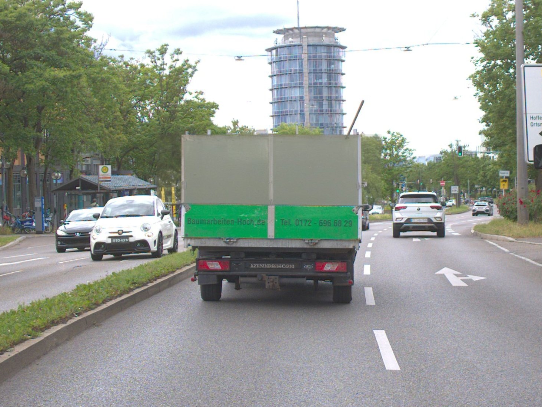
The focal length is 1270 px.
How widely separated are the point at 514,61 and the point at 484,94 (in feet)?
6.36

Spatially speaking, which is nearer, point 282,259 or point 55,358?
point 55,358

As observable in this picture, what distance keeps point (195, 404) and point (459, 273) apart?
14.8 meters

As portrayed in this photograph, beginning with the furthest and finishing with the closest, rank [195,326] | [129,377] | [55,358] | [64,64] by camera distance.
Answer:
[64,64] > [195,326] > [55,358] > [129,377]

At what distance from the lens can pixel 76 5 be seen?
65.8 m

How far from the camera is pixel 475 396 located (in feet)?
31.3

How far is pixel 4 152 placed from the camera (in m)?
25.4

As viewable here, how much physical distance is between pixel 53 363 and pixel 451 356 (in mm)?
3605

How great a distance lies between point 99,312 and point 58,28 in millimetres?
49299

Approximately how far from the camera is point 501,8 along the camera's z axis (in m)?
48.3

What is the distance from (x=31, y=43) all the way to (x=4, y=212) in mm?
38974

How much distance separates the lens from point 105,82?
70826 millimetres

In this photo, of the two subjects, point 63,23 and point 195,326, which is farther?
point 63,23

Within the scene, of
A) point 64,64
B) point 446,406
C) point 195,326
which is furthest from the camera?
point 64,64

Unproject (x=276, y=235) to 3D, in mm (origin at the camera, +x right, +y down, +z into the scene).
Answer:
(62, 367, 14768)

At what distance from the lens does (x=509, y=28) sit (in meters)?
45.4

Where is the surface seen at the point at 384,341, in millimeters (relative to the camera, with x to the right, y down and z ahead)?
(1127, 1367, 12645)

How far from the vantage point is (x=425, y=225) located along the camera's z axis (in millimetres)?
42162

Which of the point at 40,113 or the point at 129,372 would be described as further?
the point at 40,113

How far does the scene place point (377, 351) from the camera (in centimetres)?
1198

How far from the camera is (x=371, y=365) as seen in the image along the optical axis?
1106 centimetres

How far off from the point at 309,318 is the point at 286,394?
540cm

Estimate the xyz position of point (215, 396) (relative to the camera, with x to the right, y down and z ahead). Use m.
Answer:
(-0.41, 1.42, 9.41)
